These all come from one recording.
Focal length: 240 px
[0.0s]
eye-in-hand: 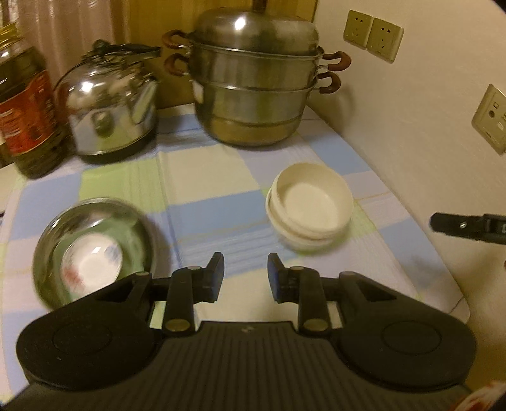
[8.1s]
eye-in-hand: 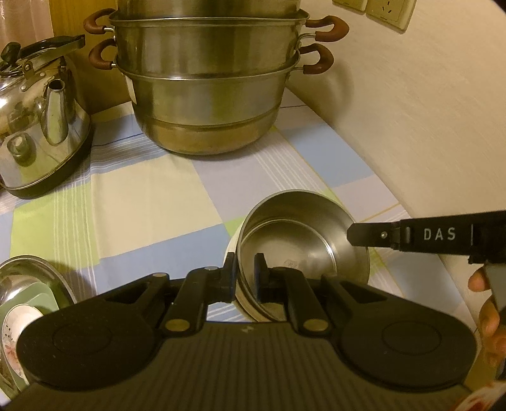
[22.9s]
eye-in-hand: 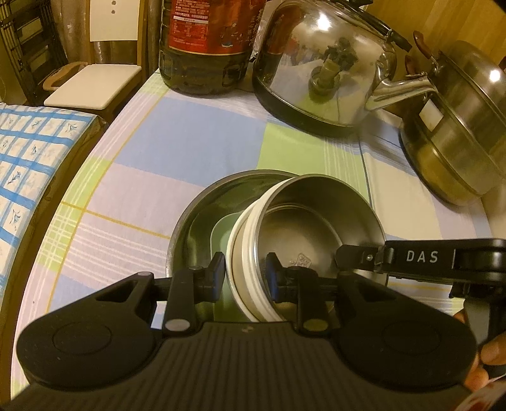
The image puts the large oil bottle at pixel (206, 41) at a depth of 27.2 cm.
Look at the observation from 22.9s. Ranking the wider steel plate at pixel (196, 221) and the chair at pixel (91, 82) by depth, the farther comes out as the chair.
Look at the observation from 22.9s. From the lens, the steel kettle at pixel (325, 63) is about 28.1 cm away.
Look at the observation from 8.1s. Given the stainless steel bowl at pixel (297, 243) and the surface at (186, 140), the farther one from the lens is the surface at (186, 140).
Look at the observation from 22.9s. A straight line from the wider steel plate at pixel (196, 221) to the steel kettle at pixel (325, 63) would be 27.4 cm long.
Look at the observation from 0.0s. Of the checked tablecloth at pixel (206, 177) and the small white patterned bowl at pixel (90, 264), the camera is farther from the checked tablecloth.
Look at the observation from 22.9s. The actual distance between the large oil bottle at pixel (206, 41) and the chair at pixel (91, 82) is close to 96.2 cm.
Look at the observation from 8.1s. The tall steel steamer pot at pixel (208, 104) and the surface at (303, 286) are 25.3 cm apart.
